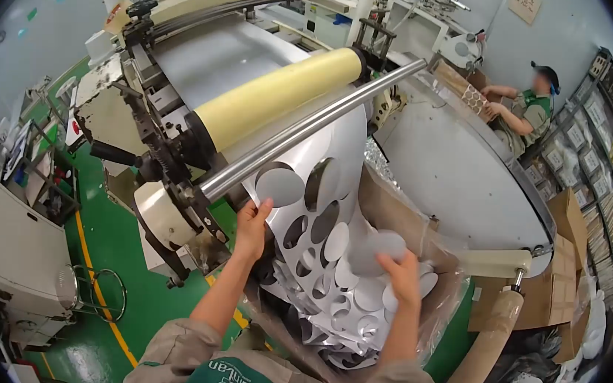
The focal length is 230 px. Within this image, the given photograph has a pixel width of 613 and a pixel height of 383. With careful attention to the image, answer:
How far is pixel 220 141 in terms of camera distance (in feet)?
1.07

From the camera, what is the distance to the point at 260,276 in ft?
3.11

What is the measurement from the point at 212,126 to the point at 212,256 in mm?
382

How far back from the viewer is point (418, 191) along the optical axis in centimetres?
77.7

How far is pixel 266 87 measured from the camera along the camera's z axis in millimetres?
345

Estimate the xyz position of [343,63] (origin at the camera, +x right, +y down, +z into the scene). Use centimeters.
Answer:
(7.8, -26.5, 41.5)

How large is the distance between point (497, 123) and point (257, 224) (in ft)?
6.47

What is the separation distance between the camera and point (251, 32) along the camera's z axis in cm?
60.0

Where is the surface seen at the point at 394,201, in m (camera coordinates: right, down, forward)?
(0.294, 0.033, 0.725)

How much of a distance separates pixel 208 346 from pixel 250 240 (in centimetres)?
19.4

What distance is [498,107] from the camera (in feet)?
3.67

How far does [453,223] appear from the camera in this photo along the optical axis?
0.71 meters

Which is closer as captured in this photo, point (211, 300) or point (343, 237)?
point (211, 300)

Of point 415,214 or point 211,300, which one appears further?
point 415,214

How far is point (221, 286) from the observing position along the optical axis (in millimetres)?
334

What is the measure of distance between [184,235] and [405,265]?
0.41 m

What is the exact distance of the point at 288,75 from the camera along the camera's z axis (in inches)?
14.17

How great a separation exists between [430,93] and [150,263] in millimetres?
1319

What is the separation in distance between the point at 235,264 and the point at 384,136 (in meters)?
0.66

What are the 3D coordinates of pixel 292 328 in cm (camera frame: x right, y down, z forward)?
(-5.0, 50.8, 73.3)
